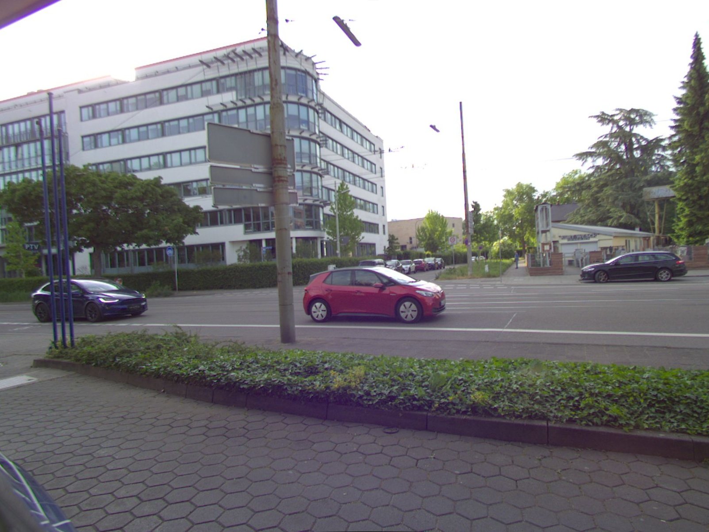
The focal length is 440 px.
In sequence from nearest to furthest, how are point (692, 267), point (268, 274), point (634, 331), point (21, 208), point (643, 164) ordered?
point (634, 331), point (692, 267), point (268, 274), point (21, 208), point (643, 164)

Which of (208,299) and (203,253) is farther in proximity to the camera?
(203,253)

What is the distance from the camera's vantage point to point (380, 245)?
71.0 m

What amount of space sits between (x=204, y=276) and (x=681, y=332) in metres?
31.3

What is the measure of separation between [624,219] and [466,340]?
208 ft

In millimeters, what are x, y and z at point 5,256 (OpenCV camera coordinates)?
(-32844, -913, 43396)

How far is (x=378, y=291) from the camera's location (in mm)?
12104

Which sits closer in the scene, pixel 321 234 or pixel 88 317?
pixel 88 317

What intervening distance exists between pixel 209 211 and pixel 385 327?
1429 inches

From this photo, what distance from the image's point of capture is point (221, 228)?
142 ft

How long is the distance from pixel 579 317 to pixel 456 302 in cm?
566

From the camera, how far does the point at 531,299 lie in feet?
51.5

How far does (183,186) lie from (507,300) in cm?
4000

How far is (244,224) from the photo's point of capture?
42507 millimetres

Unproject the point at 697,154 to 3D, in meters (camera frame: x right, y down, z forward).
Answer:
(29.44, -9.28, 36.53)

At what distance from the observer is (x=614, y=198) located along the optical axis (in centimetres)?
6588

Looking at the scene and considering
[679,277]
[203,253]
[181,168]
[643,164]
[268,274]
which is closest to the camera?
[679,277]

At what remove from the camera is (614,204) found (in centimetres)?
6807

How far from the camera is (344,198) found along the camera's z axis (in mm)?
42198

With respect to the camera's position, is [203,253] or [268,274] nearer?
[268,274]

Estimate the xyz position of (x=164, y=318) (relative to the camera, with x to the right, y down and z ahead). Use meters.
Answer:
(-7.24, 1.93, 17.26)

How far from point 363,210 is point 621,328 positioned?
55.8 m

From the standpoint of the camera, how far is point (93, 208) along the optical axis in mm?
30841
